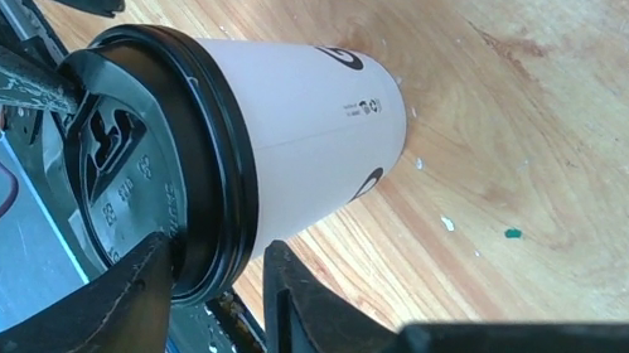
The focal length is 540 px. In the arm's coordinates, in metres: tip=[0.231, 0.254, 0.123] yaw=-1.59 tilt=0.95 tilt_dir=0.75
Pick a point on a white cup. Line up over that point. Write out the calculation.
White cup: at (319, 98)
Where the gripper would land: (216, 246)
Gap right in the picture: about -0.001 m
Gap up in the picture: about 0.036 m
Picture right, in the arm's axes = (cos(yaw), sin(yaw)) = (cos(-1.59), sin(-1.59)) = (-0.019, -1.000)
Picture up, in the arm's axes = (-sin(yaw), cos(yaw)) = (1.000, -0.019)
Move = gap right * picture right + gap up * picture up = -0.001 * (-0.019, -1.000) + 0.036 * (1.000, -0.019) = (0.036, 0.000) m
Goal = tip + move = (0.231, 0.254) + (0.036, 0.000) = (0.267, 0.254) m
Length of the move = sqrt(0.036^2 + 0.000^2) = 0.036 m
Lined up to begin with (within 0.02 m)? 0.036 >= 0.02, so no
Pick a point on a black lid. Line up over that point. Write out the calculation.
Black lid: at (159, 158)
Where the gripper would land: (216, 246)
Gap right in the picture: about -0.009 m
Gap up in the picture: about 0.025 m
Picture right, in the arm's axes = (cos(yaw), sin(yaw)) = (cos(-1.59), sin(-1.59)) = (-0.019, -1.000)
Picture up, in the arm's axes = (-sin(yaw), cos(yaw)) = (1.000, -0.019)
Move = gap right * picture right + gap up * picture up = -0.009 * (-0.019, -1.000) + 0.025 * (1.000, -0.019) = (0.025, 0.009) m
Goal = tip + move = (0.231, 0.254) + (0.025, 0.009) = (0.256, 0.263) m
Length of the move = sqrt(0.025^2 + 0.009^2) = 0.027 m
Lined up to begin with (within 0.02 m)? 0.027 >= 0.02, so no
